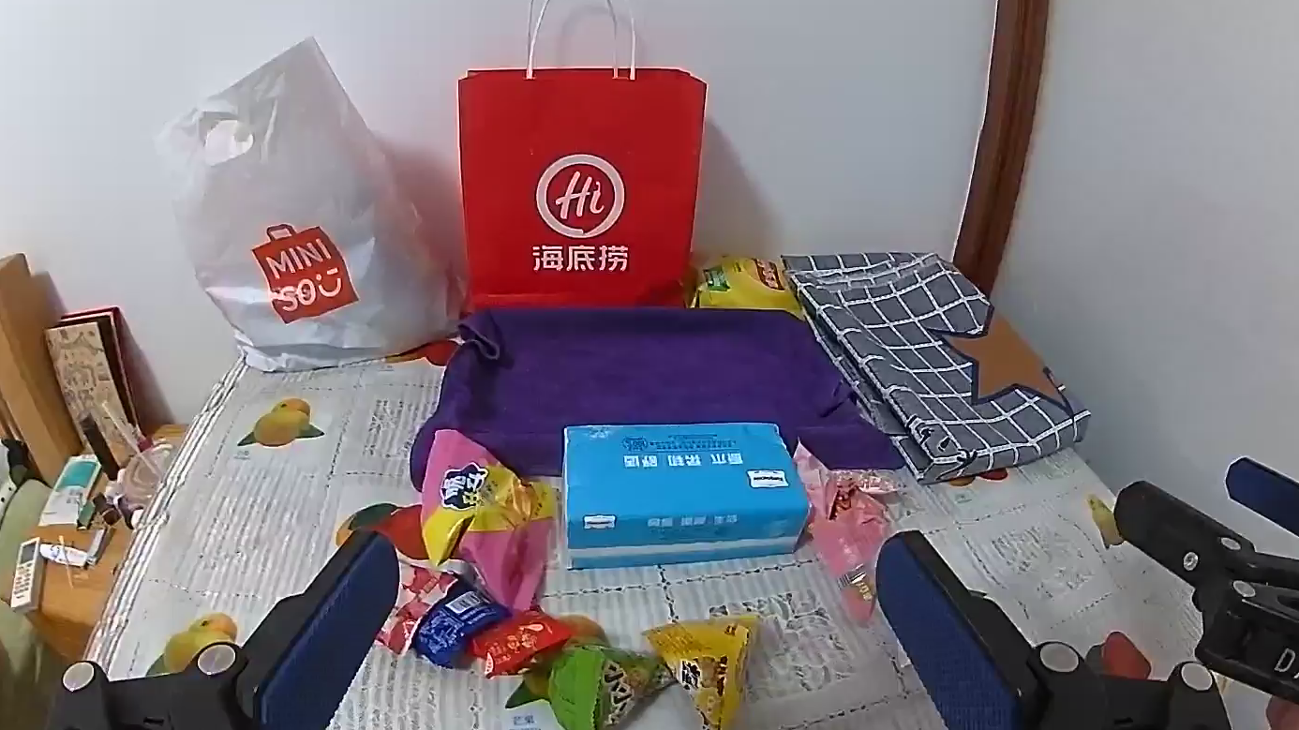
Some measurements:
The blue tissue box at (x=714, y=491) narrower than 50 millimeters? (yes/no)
no
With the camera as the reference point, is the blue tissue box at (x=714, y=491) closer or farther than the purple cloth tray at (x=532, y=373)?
closer
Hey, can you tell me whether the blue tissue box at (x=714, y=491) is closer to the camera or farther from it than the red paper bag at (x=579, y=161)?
closer
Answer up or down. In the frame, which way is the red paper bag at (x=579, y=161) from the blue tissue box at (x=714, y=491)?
up
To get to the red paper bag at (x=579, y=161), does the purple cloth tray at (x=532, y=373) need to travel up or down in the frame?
up
